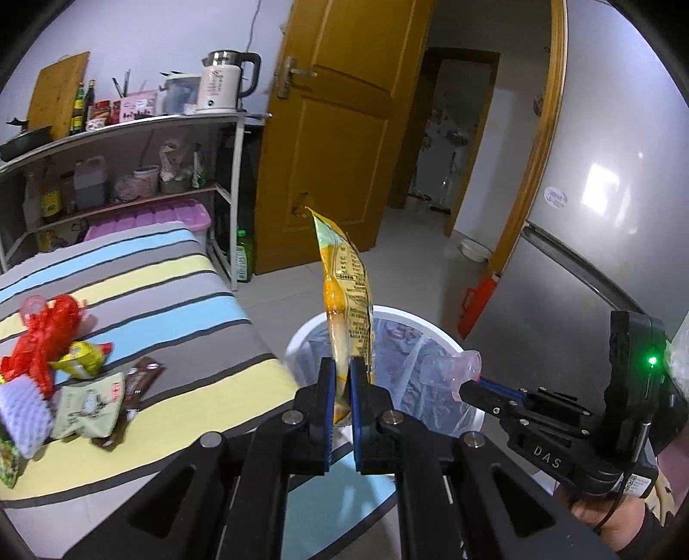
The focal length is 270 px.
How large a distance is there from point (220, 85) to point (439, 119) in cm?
292.8

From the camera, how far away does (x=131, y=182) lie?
751mm

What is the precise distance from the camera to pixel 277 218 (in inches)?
43.75

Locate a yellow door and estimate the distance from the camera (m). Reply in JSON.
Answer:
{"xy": [344, 129], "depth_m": 1.039}

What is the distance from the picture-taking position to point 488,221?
6.717ft

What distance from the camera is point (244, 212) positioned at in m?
1.067

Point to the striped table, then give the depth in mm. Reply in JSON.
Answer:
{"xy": [172, 310], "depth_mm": 234}

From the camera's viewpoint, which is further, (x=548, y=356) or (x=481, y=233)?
(x=481, y=233)

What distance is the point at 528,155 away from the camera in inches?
60.90

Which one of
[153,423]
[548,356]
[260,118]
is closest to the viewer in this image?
[153,423]

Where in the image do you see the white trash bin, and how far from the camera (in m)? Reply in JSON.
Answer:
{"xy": [448, 340], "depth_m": 0.348}

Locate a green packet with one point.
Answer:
(86, 409)

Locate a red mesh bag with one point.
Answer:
(43,332)

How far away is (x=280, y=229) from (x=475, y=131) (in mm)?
3125

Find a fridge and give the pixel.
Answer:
(603, 215)

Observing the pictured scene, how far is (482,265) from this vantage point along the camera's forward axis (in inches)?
78.30

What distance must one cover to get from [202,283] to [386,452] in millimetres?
285

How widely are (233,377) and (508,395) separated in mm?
213

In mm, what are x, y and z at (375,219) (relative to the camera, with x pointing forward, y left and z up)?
(1548, -209, 461)

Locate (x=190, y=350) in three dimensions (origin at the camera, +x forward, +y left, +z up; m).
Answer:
(0.202, 0.132, -0.048)

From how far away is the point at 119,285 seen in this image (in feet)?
0.786

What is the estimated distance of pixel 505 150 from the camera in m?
1.674

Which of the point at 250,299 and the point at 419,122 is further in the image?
the point at 419,122
